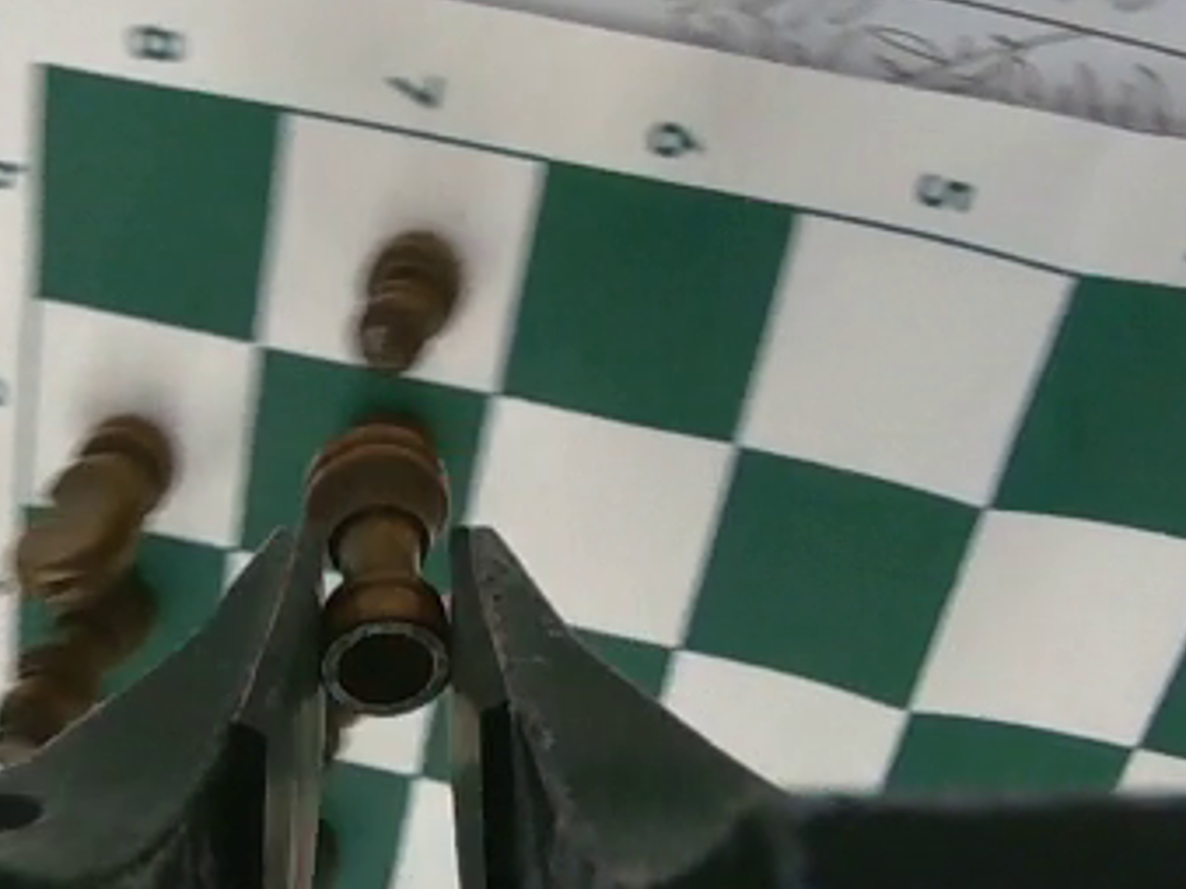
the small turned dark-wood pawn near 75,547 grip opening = 16 mm.
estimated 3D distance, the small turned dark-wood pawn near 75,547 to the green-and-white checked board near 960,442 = 129 mm.
